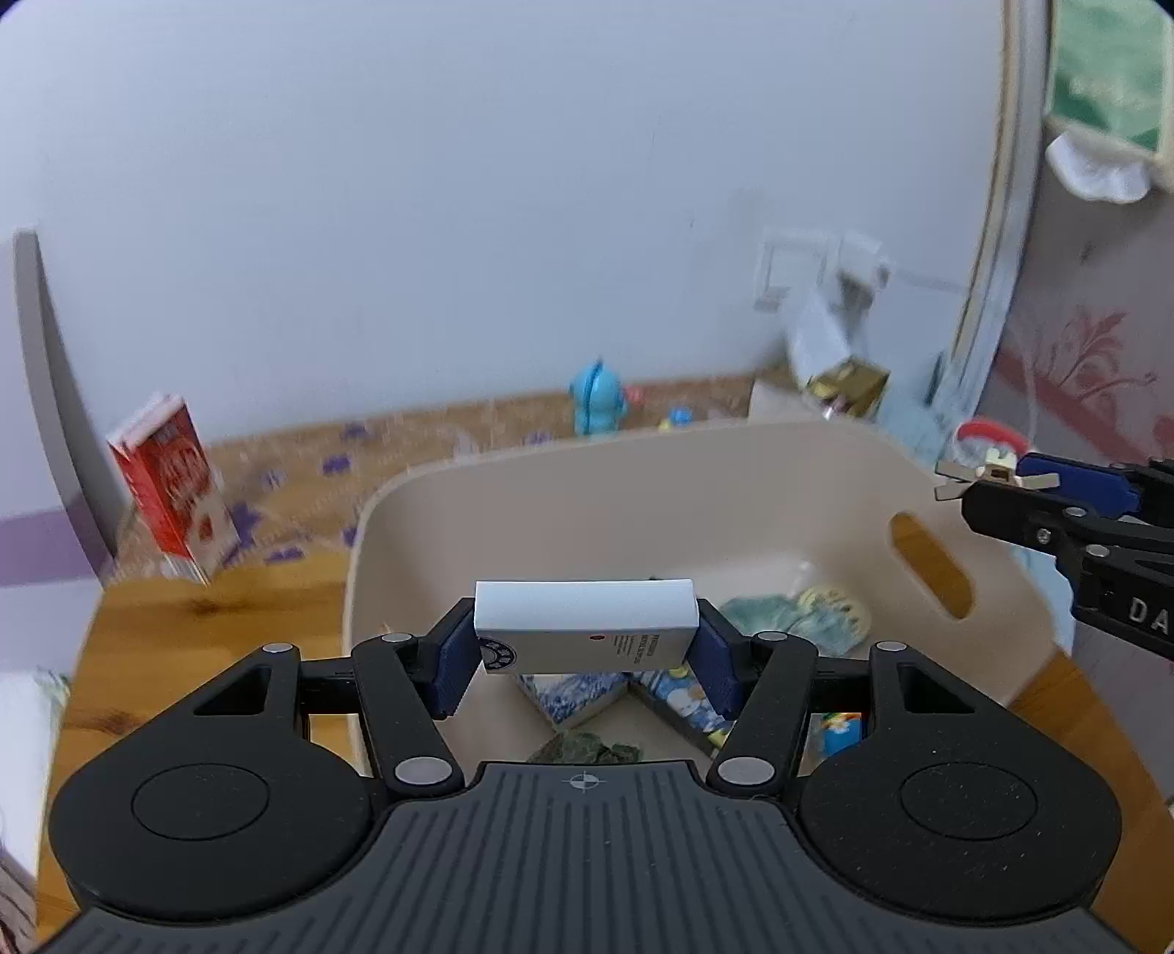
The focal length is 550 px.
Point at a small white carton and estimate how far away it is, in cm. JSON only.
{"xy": [585, 634], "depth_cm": 13.0}
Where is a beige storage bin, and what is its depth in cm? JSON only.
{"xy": [734, 470], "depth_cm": 31.1}
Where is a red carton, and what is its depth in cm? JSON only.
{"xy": [168, 489], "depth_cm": 28.9}
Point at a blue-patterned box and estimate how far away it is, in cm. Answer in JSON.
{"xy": [569, 694], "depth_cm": 26.5}
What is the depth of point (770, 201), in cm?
50.3
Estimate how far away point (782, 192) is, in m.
0.498
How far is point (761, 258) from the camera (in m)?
0.540
